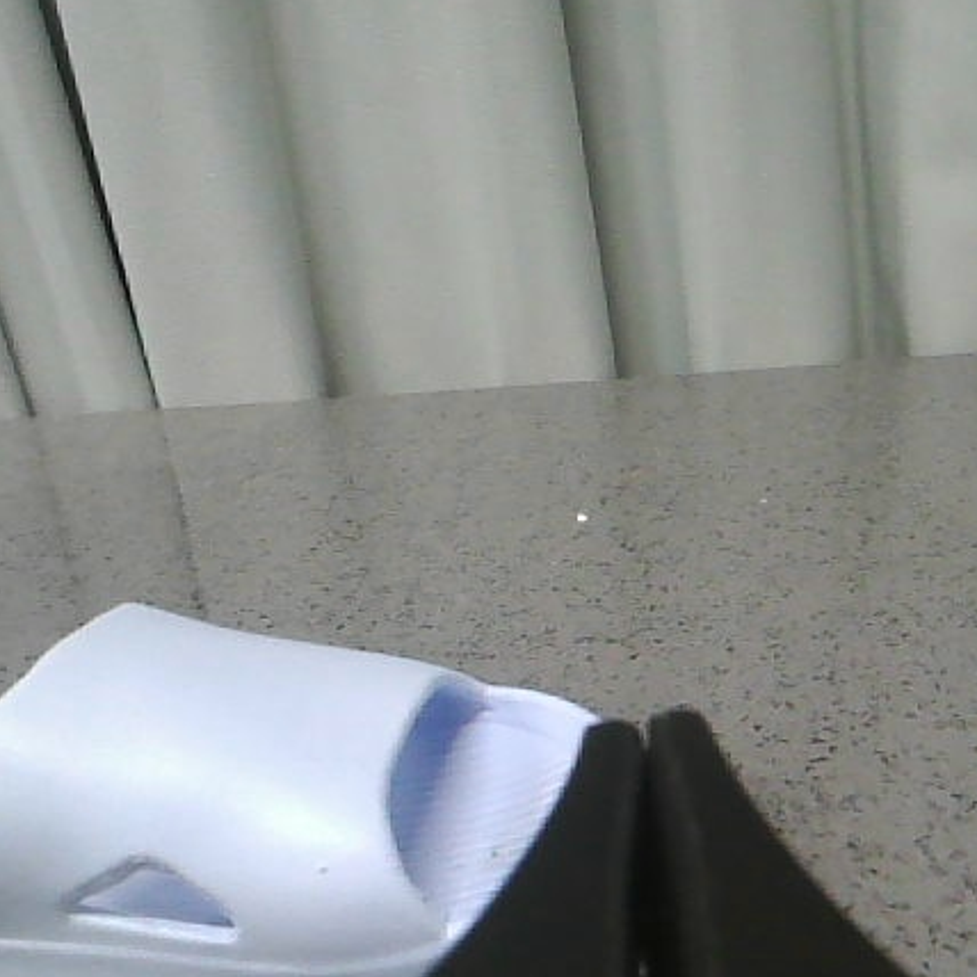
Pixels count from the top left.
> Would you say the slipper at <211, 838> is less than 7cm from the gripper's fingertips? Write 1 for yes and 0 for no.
0
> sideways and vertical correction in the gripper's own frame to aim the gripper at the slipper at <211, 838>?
left by 8.0cm, down by 6.0cm
